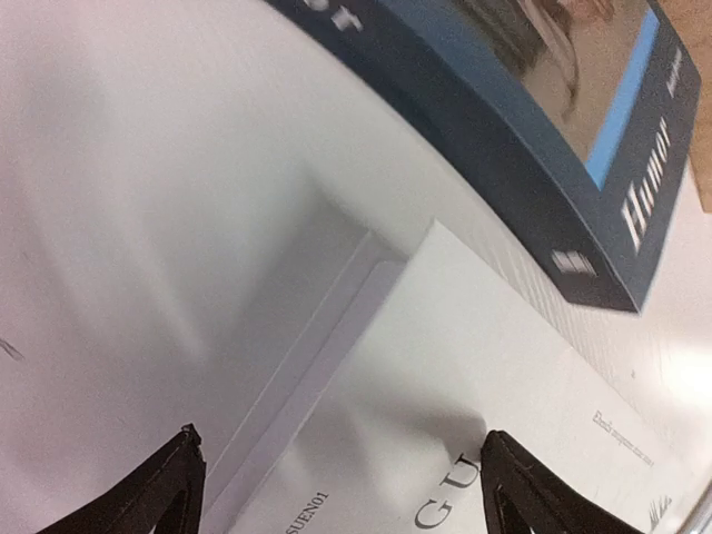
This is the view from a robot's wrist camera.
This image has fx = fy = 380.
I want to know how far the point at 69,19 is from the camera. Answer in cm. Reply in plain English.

9.2 cm, roughly.

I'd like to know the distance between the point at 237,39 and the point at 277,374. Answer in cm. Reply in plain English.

It's about 11.4 cm.

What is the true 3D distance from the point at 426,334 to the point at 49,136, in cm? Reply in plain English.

I'd say 13.3 cm.

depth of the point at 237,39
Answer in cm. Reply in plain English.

Its depth is about 11.1 cm.

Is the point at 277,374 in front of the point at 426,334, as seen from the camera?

nope

